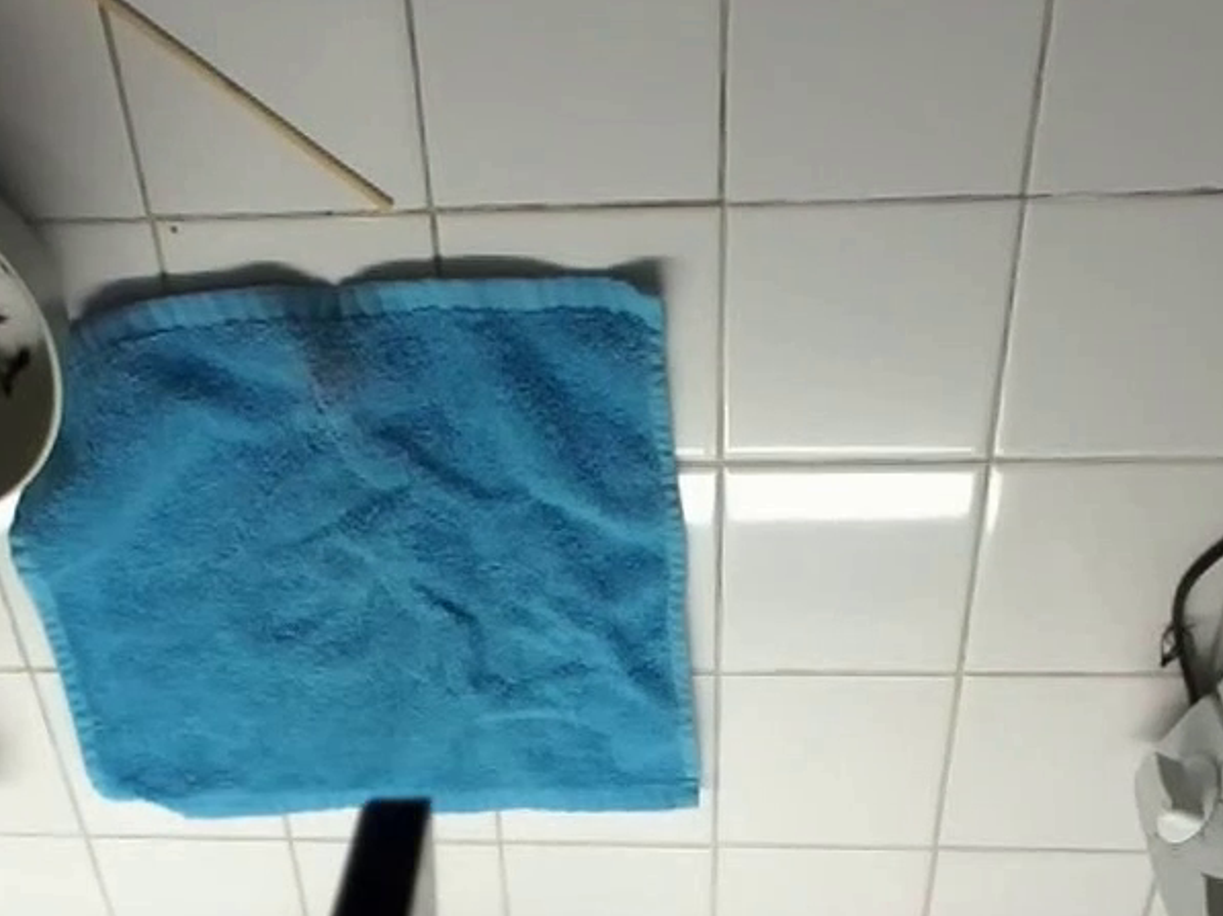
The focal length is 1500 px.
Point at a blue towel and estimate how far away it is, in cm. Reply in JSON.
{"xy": [349, 535], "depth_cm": 66.8}
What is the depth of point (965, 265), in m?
0.580
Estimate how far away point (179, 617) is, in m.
0.704
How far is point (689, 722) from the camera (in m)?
0.719
